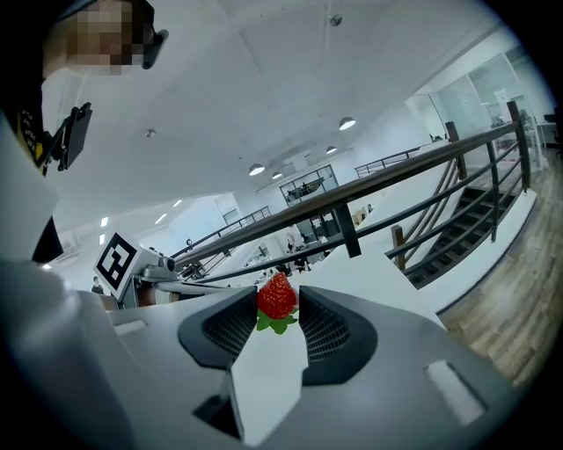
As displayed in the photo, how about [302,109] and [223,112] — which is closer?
[223,112]

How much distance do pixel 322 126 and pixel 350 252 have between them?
19.936 feet

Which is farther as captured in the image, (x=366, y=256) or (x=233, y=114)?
(x=233, y=114)

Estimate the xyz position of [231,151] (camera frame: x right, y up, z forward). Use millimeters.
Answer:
(-1778, 2522, 4235)

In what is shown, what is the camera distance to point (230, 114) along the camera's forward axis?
106.29 inches

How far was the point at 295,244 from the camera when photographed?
689.6cm

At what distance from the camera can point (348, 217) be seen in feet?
1.82

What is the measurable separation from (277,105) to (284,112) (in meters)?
0.43

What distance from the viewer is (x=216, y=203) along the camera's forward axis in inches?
229.06

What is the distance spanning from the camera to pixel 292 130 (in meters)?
4.50

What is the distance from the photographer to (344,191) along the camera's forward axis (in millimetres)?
506

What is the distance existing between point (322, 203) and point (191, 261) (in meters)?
0.91

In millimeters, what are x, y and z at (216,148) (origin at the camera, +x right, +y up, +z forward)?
(-2057, 2358, 3643)

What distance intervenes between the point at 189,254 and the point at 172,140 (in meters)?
3.38

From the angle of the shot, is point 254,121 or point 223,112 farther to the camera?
point 254,121

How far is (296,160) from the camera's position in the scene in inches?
239.56

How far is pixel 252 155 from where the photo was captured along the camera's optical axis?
5079 millimetres

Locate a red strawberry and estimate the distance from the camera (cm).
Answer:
[276, 298], 9.6 cm
